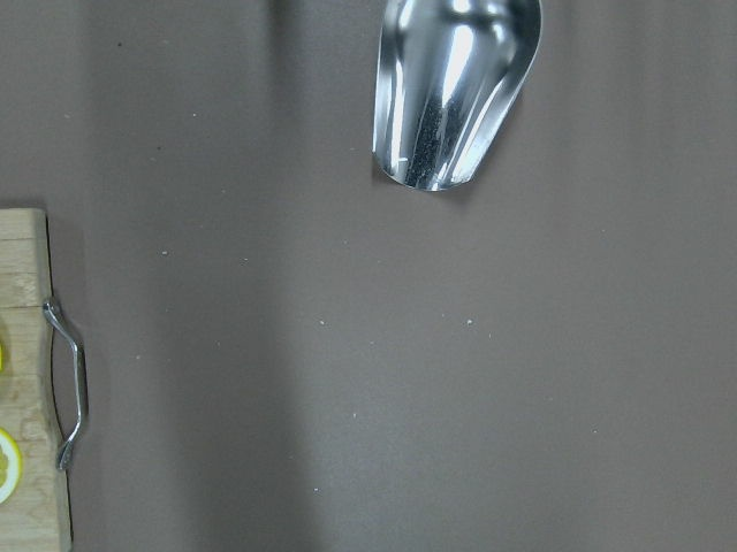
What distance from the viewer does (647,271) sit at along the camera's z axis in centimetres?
37.7

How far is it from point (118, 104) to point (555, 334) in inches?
13.47

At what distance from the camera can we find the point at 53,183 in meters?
0.36

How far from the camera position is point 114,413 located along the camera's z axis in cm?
37.4

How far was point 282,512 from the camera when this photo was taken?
38.1 centimetres

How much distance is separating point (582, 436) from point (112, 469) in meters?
0.34

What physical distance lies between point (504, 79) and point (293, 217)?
0.543 feet

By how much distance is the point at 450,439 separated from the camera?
0.38m

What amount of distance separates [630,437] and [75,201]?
42.5cm

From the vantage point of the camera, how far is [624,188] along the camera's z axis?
0.37 meters

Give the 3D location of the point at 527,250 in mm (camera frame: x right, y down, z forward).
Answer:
(111, -17, 374)

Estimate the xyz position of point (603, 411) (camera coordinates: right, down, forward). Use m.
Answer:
(0.168, 0.098, 0.382)

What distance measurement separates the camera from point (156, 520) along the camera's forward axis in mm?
379

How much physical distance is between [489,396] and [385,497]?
0.10 meters

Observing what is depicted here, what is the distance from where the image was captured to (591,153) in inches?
14.60

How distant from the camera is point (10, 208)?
348mm

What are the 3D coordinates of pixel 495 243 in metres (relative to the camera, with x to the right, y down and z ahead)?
(0.088, -0.022, 0.373)

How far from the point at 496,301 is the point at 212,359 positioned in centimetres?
20.4
